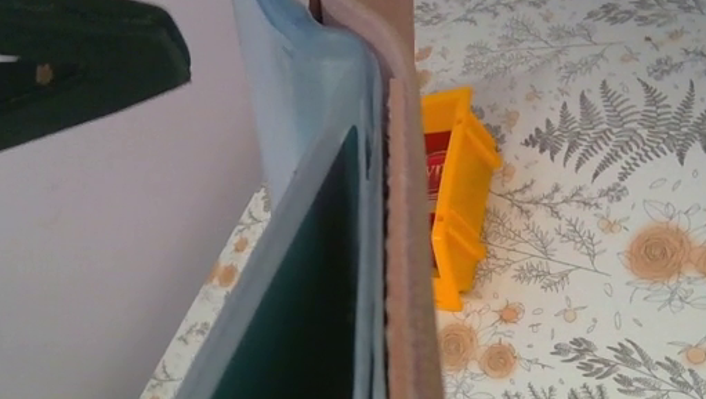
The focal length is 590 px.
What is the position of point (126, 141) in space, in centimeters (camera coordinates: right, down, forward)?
(-24.7, -6.3, 66.5)

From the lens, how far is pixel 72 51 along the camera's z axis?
9.1cm

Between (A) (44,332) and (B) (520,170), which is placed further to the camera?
(A) (44,332)

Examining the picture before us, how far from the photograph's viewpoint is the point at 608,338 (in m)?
0.41

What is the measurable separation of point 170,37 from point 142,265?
657mm

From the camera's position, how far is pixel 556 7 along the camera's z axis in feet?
1.93

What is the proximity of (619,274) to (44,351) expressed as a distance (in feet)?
1.92

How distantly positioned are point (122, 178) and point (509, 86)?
1.400 feet

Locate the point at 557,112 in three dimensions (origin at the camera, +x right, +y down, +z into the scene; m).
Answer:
(0.184, -0.078, 0.525)

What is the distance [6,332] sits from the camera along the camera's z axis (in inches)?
24.41

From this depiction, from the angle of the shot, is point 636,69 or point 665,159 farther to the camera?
point 636,69

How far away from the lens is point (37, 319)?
63.8 cm

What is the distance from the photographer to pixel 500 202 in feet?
1.70

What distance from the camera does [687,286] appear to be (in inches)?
15.43

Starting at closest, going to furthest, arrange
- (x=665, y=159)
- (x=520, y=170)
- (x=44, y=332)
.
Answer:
(x=665, y=159)
(x=520, y=170)
(x=44, y=332)

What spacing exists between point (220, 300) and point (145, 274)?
0.10 metres

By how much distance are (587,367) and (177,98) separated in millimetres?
521

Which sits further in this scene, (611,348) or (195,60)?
(195,60)

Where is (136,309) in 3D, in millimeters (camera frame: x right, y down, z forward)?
(-256, 131, 710)

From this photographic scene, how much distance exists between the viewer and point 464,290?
0.48m

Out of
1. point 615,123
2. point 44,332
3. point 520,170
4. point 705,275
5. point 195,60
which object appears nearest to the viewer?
point 705,275

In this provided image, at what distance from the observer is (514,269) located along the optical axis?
0.48 meters
